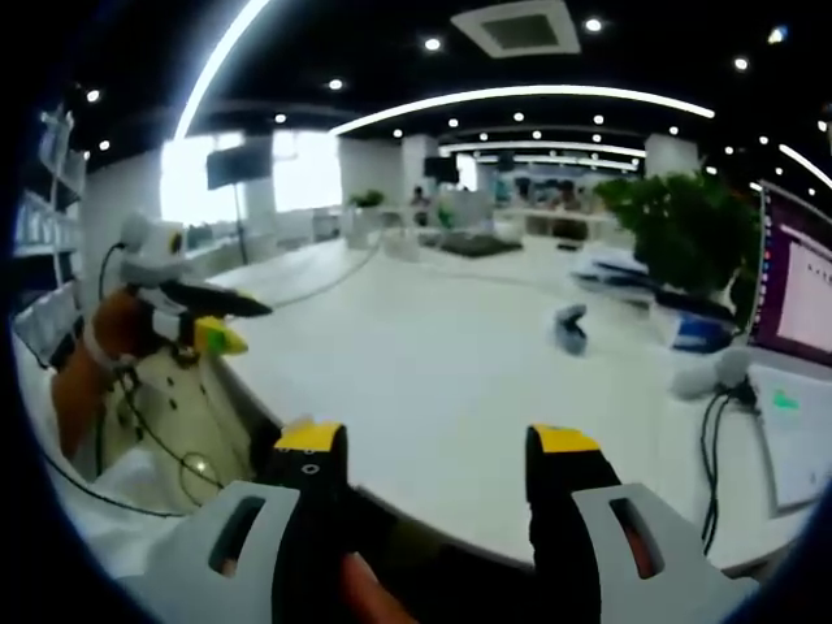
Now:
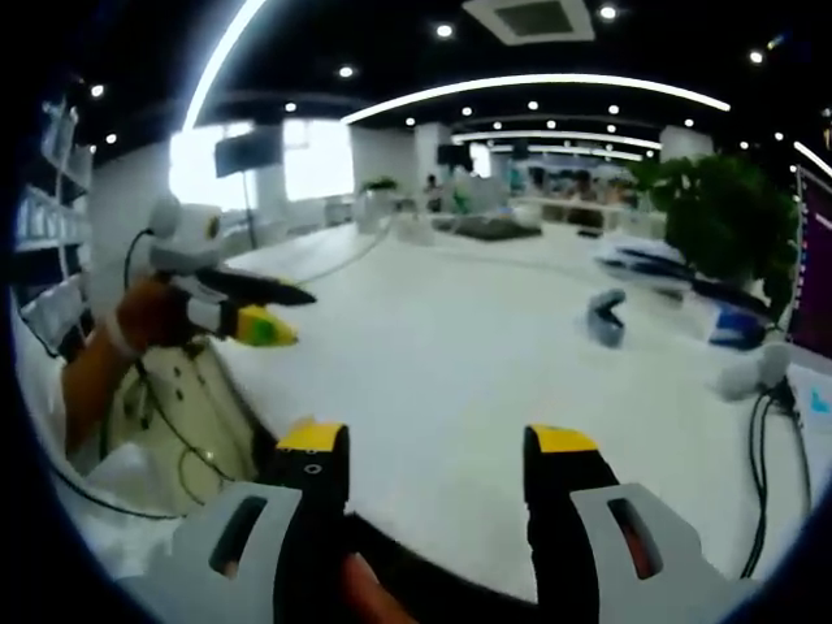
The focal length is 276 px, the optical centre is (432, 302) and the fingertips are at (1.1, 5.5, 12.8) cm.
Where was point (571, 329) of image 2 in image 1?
[541, 340]
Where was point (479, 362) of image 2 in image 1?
[459, 369]
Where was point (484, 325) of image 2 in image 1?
[464, 337]
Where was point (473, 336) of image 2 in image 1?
[454, 346]
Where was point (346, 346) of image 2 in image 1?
[342, 355]
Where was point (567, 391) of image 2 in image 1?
[533, 393]
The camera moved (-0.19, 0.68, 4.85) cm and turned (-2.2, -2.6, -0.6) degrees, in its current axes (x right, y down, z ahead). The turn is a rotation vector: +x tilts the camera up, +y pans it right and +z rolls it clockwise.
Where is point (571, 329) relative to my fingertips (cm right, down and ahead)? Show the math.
Same point in image 1: (541, 340)
Lens distortion: too large to triangulate
Depth by eye ≈ 28.9 cm
Right of the camera ≈ 16.0 cm
Down from the camera ≈ 3.1 cm
From the fingertips = (right, down, depth) - fingertips = (16.0, 3.1, 28.9) - (1.1, 5.5, 12.8) = (14.9, -2.4, 16.1) cm
Would closing now pinch that exact spot? no
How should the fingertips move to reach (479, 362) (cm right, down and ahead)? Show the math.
Same point in image 1: (459, 369)
Lens distortion: small
Without the rotation = (459, 369) rotated by (2.2, 2.6, 0.6) degrees = (471, 359)
Disparity in x = 471 - 479 = -8 px, too small to triangulate
Depth by eye ≈ 24.9 cm
Right of the camera = (x - centre x) × depth / focal length = (479 - 432) × 24.9 / 276 = 4.2 cm
Down from the camera = (y - centre y) × depth / focal length = (362 - 302) × 24.9 / 276 = 5.4 cm
From the fingertips = (right, down, depth) - fingertips = (4.2, 5.4, 24.9) - (1.1, 5.5, 12.8) = (3.1, -0.1, 12.1) cm
Would closing now pinch that exact spot? no
